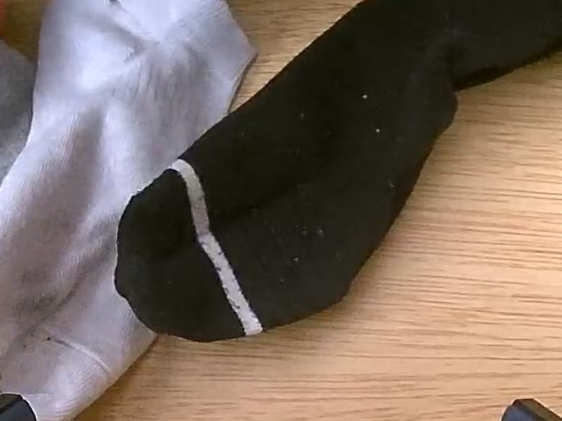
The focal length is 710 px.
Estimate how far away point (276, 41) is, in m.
0.236
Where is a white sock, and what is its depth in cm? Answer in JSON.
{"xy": [111, 113], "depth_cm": 21.1}
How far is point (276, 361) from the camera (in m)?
0.210
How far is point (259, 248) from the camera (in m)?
0.196
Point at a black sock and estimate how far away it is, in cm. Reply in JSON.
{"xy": [330, 142], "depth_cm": 20.2}
